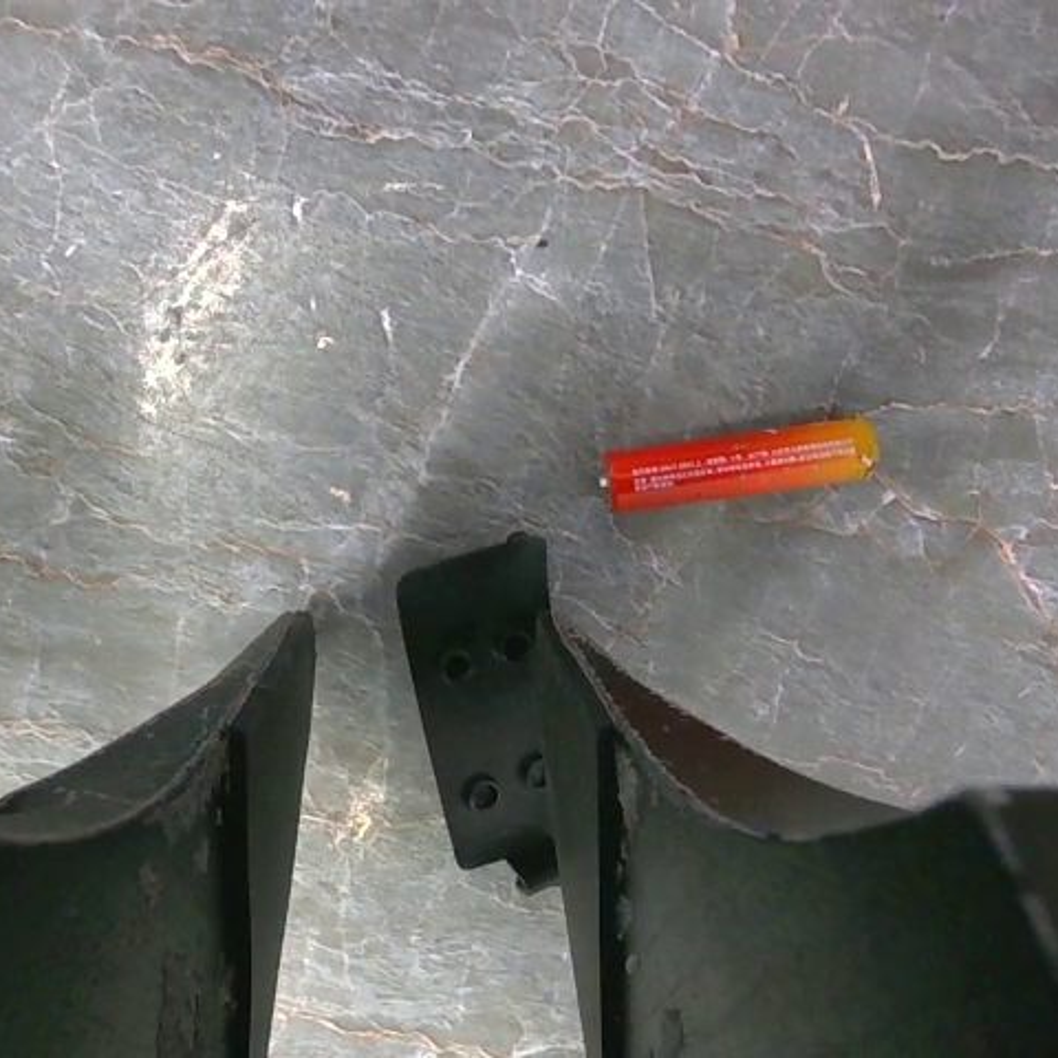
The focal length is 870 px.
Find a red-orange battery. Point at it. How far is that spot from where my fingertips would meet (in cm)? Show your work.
Where the fingertips would meet: at (419, 636), depth: about 14.9 cm
Red-orange battery: at (821, 452), depth: about 13.6 cm
Forward = object depth - fingertip depth = 13.6 - 14.9 = -1.3 cm
Right of the fingertips: about 6.4 cm
Down from the fingertips: about -3.1 cm
Total distance = sqrt(forward^2 + right^2 + down^2) = sqrt((-1.3)^2 + 6.4^2 + (-3.1)^2) = 7.2 cm
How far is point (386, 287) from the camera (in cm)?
14.2
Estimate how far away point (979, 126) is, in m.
0.135
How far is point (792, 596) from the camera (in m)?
0.151
